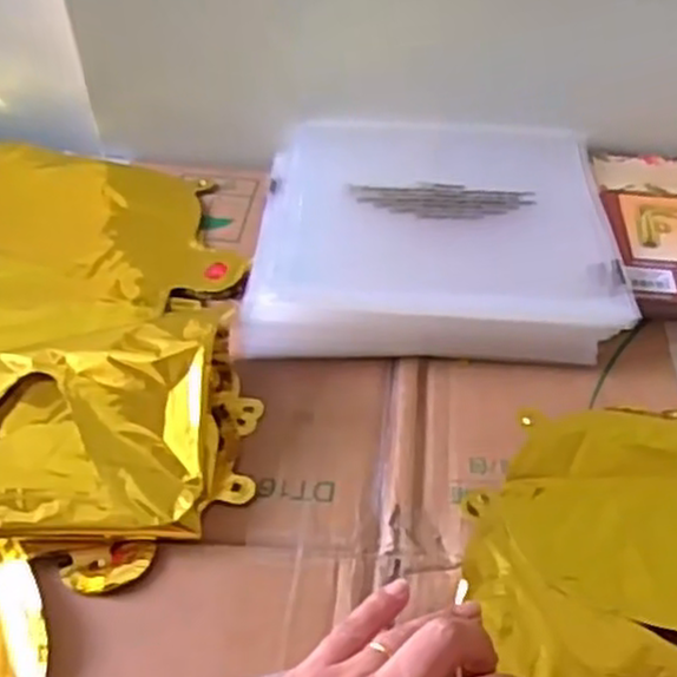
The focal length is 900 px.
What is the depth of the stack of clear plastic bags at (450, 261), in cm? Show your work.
Edges: (240, 307), (641, 315)
Physical size ≈ 26.3 cm
Apparent size = sqrt((641 - 240)^2 + (315 - 307)^2) = 401 px
Depth = focal length * physical size / apparent size = 900 * 26.3 / 401 = 59.0 cm
